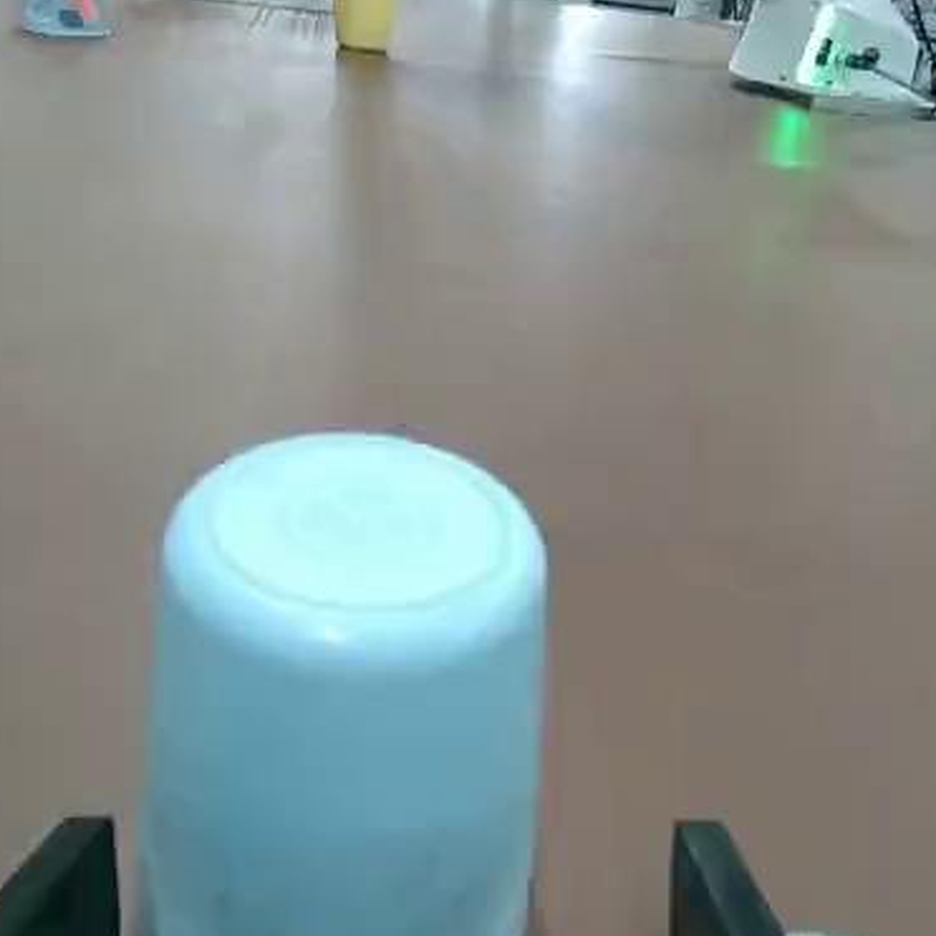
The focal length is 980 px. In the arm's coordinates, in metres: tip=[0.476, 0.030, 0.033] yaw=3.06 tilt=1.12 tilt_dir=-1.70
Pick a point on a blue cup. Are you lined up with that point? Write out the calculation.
Blue cup: at (351, 730)
Where the gripper would land if it went straight down: (399, 835)
Gap right in the picture ≈ -0.007 m
Gap up in the picture ≈ -0.009 m (measured in the arm's xy plane; from this camera angle, the point appears above the landing spot)
Picture right, in the arm's axes = (cos(yaw), sin(yaw)) = (cos(3.06), sin(3.06)) = (-0.997, 0.082)
Picture up, in the arm's axes = (-sin(yaw), cos(yaw)) = (-0.082, -0.997)
Move = gap right * picture right + gap up * picture up = -0.007 * (-0.997, 0.082) + (-0.009) * (-0.082, -0.997) = (0.008, 0.008) m
Target = tip + move = (0.476, 0.030) + (0.008, 0.008) = (0.484, 0.038) m
Distance to move = sqrt(0.008^2 + 0.008^2) = 0.011 m
Lined up (within 0.02 m)? 0.011 < 0.02, so yes
